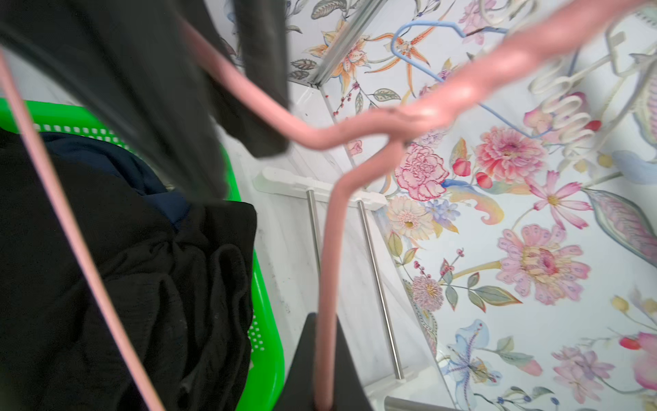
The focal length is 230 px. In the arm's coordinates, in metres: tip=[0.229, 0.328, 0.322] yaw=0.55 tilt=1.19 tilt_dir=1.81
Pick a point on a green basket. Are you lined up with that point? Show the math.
Green basket: pixel (55, 117)
Spot straight below the gripper: (216, 350)
Error right in the image ≈ -0.201 m
Error up in the image ≈ 0.191 m
Image right, in the arm's axes = (cos(yaw), sin(yaw)) = (cos(0.55), sin(0.55)) = (0.853, 0.523)
Image up, in the arm's axes = (-sin(yaw), cos(yaw)) = (-0.523, 0.853)
Move = error right × image right + error up × image up = -0.201 × (0.853, 0.523) + 0.191 × (-0.523, 0.853) = (-0.271, 0.058) m
New position = tip + move = (0.229, 0.328) + (-0.271, 0.058) = (-0.042, 0.386) m
Distance to move = √((-0.271)² + 0.058²) = 0.277 m
Lined up (within 0.02 m)? 0.277 ≥ 0.02, so no
